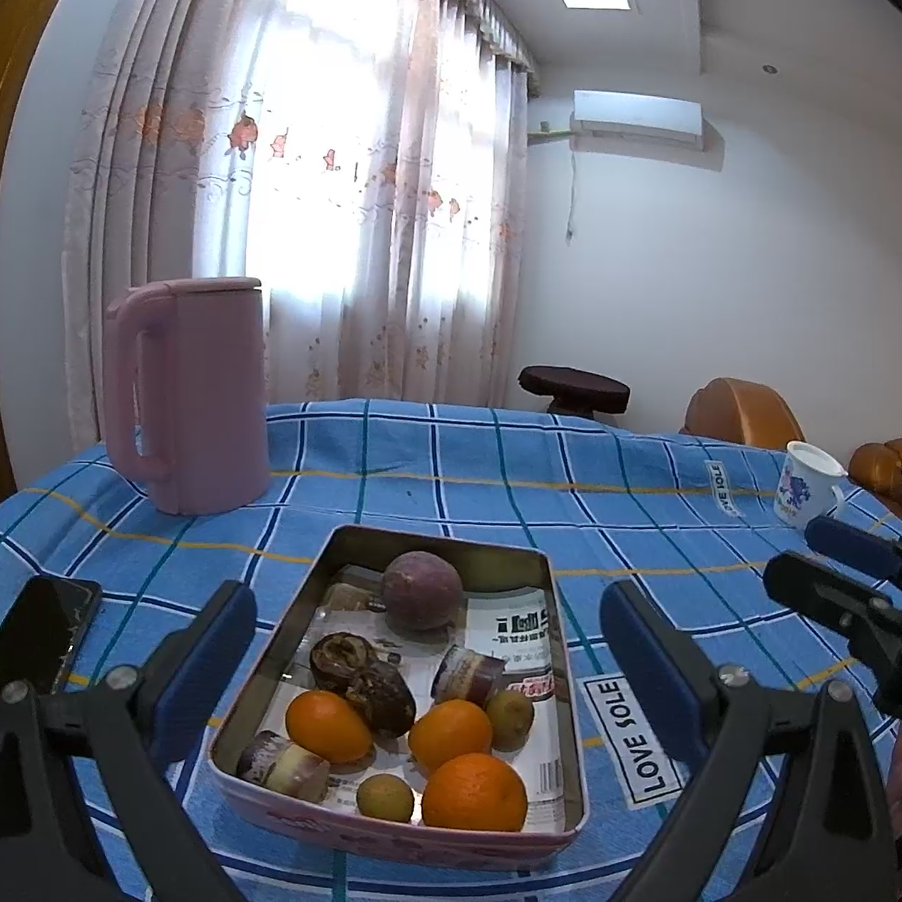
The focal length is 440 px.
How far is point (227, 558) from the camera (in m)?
0.31
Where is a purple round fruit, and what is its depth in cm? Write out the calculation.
Position in the image: (423, 590)
Edges: (382, 603), (461, 578)
Apparent size = √((461 - 382)² + (603 - 578)²) = 83 px
Real size ≈ 5.0 cm
Depth = focal length × real size / apparent size = 440 × 5.0 / 83 = 26.5 cm
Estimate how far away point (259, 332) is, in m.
0.38
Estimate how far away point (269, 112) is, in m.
0.82
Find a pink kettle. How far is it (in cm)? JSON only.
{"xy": [189, 396], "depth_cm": 33.3}
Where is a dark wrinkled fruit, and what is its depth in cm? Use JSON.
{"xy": [360, 678], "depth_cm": 18.4}
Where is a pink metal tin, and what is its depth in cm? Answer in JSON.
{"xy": [267, 810], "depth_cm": 12.0}
